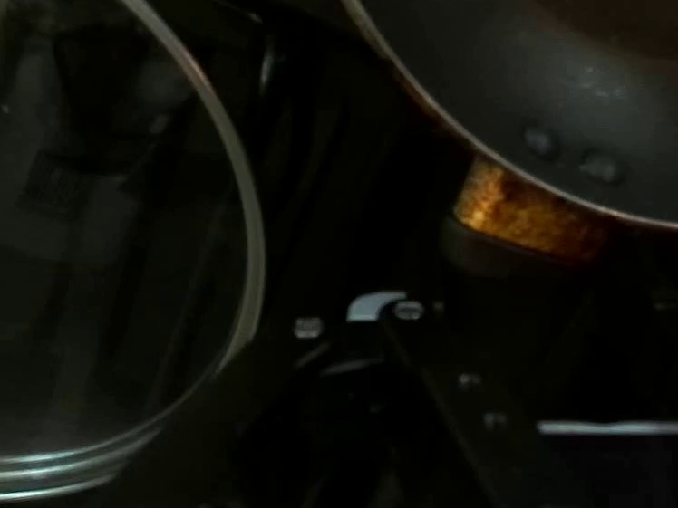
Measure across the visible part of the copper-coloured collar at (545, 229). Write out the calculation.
Actual size ≈ 3.2 cm
Opposite edges: (464, 186), (594, 255)
Size in pixels = √((594 - 464)² + (255 - 186)²) = 147 px
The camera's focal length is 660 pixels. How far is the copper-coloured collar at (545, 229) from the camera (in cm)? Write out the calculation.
Depth = focal length × actual size / size in pixels = 660 × 3.2 / 147 = 14.4 cm
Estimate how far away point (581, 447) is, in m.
0.09
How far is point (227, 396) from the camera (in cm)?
10.0
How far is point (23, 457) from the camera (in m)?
0.22
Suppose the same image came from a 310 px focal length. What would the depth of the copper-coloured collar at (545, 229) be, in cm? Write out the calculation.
Depth = focal length × actual size / size in pixels = 310 × 3.2 / 147 = 6.7 cm
